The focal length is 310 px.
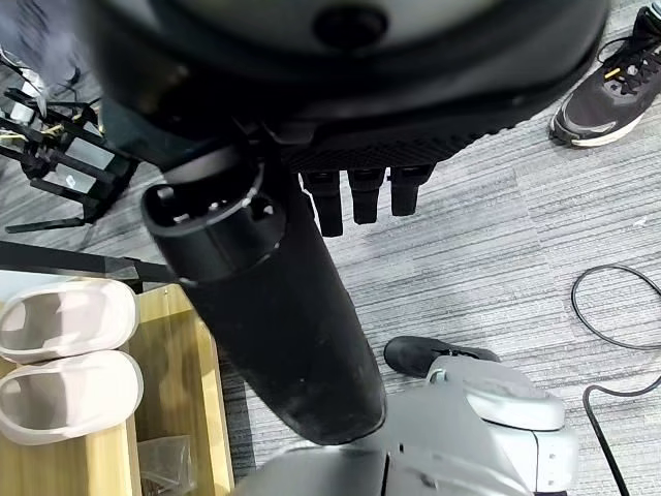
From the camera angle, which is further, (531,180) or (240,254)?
(531,180)

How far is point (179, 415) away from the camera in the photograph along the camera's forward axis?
1.963ft

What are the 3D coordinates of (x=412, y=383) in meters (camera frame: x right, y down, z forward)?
(0.145, 0.225, 0.546)

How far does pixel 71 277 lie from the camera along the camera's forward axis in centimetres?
40.1

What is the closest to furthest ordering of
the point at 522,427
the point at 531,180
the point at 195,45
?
the point at 195,45
the point at 522,427
the point at 531,180

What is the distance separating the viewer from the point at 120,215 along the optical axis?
0.856 metres

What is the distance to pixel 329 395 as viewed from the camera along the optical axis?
0.083 metres

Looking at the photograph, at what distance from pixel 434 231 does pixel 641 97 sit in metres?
0.369

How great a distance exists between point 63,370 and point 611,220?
79.6cm

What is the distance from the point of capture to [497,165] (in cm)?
55.9

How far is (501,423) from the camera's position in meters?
0.207

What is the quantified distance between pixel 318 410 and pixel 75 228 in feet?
3.642

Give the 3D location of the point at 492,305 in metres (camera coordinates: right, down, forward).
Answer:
(0.275, 0.084, 0.527)

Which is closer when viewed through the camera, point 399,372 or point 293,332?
point 293,332

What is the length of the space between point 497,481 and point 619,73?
0.660 m

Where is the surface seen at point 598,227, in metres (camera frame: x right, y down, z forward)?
(0.428, -0.044, 0.494)

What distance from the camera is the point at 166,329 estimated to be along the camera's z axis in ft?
2.119

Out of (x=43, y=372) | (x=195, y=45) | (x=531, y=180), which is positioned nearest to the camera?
(x=195, y=45)

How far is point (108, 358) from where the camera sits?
369 millimetres

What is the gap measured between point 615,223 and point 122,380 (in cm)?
73.4

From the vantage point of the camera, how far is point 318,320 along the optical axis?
7.2 centimetres

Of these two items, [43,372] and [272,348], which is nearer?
[272,348]

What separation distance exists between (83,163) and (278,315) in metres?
1.030
